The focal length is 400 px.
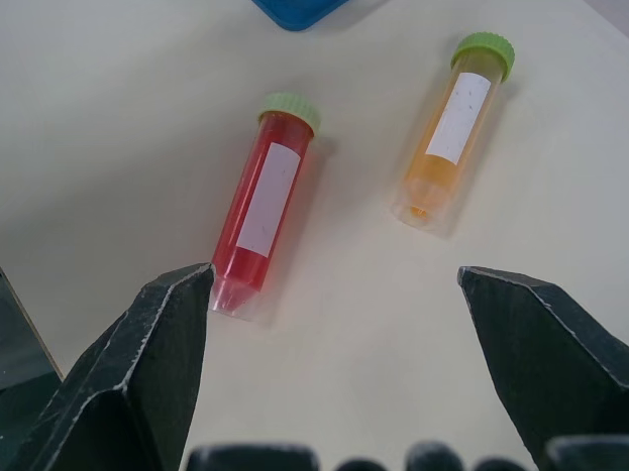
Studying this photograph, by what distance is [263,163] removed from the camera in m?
0.202

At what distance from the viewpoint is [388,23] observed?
0.269 metres

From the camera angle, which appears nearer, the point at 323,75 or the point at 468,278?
the point at 468,278

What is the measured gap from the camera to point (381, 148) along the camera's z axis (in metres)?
0.240

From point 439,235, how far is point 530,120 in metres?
0.101

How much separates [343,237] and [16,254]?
17.6cm

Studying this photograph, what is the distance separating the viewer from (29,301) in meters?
0.202

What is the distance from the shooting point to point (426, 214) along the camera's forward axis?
0.228m

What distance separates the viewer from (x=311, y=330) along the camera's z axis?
0.675ft

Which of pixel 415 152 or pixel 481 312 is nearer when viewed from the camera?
pixel 481 312

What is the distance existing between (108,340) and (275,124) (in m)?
0.164

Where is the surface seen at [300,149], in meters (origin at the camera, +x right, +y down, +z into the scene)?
(-0.007, -0.046, 0.215)

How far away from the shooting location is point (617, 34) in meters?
0.277

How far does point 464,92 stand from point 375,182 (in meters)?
0.073

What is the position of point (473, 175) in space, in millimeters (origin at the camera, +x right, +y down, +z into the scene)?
(95, -36, 238)

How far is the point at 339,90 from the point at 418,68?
2.19 inches

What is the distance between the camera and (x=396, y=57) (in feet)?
0.854

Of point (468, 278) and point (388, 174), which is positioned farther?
point (388, 174)

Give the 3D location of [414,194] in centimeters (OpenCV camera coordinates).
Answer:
(5.6, -2.3, 22.2)

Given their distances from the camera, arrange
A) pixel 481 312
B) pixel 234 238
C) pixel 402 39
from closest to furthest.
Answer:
pixel 481 312 < pixel 234 238 < pixel 402 39

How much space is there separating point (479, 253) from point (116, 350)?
205mm

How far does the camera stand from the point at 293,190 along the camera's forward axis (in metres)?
0.216

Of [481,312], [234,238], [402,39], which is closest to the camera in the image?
[481,312]
